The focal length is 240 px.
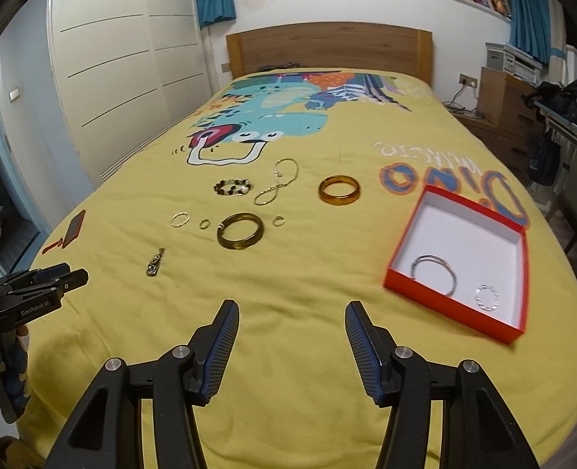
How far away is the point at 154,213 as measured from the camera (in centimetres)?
45.8

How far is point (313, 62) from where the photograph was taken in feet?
4.77

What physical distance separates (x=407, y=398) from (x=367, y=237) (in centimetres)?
29.8

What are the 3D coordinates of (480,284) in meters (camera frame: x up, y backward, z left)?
(-0.066, -0.249, -0.266)

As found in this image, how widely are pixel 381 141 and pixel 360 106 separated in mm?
403

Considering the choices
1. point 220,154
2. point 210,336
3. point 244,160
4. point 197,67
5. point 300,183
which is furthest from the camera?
point 197,67

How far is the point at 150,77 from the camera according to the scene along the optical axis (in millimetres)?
1117

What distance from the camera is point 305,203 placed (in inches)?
15.86

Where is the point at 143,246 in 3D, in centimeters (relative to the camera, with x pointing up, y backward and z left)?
(-2.0, -39.0, 27.0)

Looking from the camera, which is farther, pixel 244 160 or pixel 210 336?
pixel 244 160

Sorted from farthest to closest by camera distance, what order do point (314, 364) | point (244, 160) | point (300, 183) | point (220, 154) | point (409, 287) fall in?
point (220, 154), point (244, 160), point (300, 183), point (409, 287), point (314, 364)

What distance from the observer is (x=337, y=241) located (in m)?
0.33

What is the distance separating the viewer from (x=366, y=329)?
8.8 centimetres

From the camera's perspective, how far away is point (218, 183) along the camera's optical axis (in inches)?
19.36

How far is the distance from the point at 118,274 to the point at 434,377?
457mm

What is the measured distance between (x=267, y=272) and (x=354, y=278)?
11.2cm

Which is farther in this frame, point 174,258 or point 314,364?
point 174,258

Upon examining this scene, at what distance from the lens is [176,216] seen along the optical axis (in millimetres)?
436

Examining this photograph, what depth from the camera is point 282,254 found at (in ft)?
1.09

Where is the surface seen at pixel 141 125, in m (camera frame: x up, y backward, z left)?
(0.680, -1.177, 0.908)

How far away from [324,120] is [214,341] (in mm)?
784

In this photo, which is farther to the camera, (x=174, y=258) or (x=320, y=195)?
(x=320, y=195)

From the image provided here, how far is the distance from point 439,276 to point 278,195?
0.30 m
